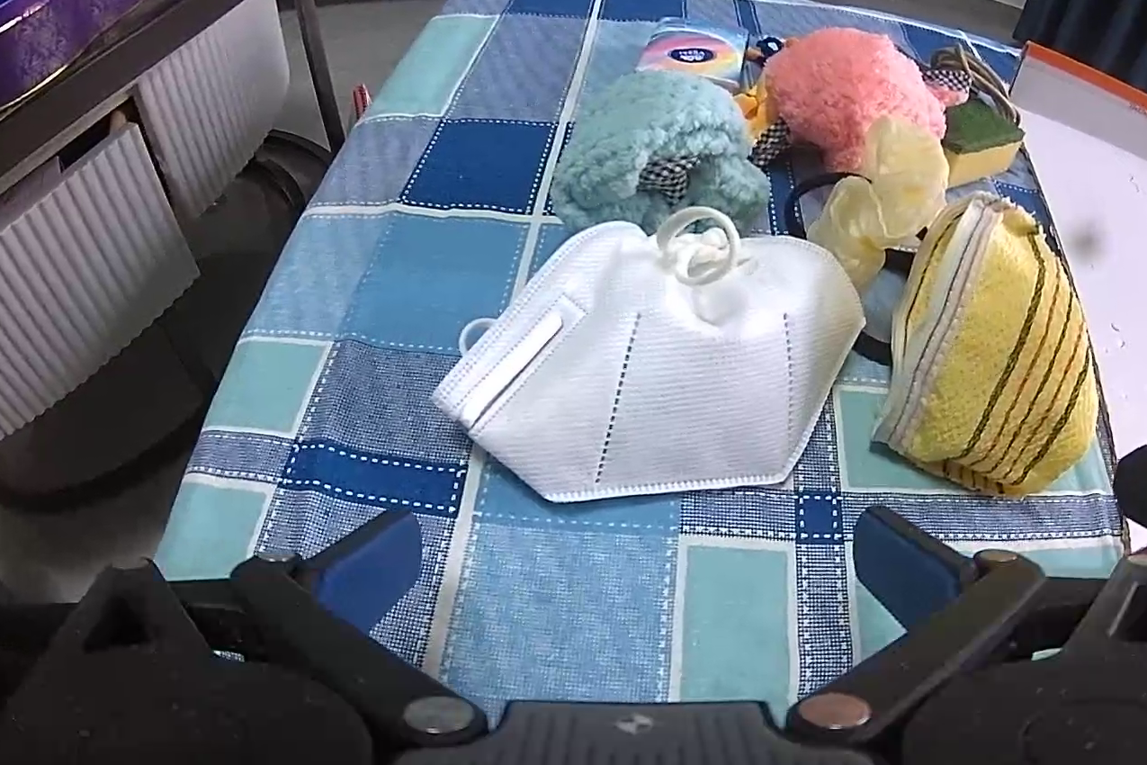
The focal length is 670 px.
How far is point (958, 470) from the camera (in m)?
0.20
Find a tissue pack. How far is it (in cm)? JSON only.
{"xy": [693, 49], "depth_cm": 33.1}
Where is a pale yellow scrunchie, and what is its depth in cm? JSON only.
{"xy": [891, 188], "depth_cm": 20.4}
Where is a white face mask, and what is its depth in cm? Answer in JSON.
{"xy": [643, 368], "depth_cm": 18.2}
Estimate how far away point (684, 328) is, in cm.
18.4
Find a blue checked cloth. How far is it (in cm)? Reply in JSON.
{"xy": [391, 251], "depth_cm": 25.6}
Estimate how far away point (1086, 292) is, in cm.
27.3
